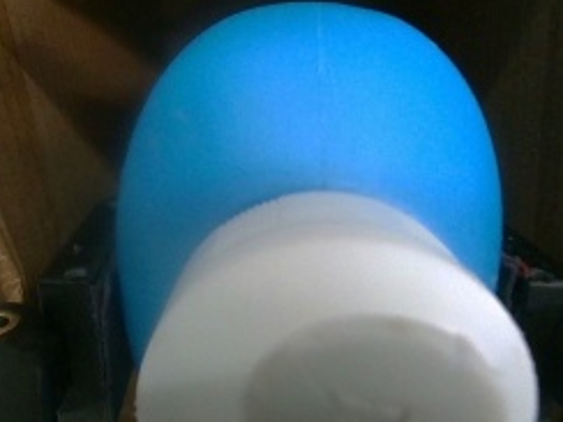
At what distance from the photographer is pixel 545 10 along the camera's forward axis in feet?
0.30

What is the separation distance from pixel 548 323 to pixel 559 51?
4.5 cm

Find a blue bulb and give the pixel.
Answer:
[312,148]

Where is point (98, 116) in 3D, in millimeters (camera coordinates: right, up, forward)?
(-45, 23, 119)

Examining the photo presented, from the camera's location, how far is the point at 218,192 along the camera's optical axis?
0.07 meters

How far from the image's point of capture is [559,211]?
80 millimetres

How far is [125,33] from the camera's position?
0.15 metres

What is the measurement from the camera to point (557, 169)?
0.305ft

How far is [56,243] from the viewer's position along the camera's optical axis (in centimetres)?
7.7

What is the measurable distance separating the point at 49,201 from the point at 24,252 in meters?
0.01

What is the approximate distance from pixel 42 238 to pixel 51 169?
2.4 centimetres

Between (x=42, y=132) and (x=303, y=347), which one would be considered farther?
(x=42, y=132)

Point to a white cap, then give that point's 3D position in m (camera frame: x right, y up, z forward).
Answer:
(335, 342), at (0.005, -0.014, 0.053)

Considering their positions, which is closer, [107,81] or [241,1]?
[107,81]

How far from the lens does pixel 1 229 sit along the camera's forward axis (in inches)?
2.81

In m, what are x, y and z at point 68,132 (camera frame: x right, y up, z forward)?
(-0.045, 0.016, 0.100)

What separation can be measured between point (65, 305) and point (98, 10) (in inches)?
3.52

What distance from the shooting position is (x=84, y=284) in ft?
0.23
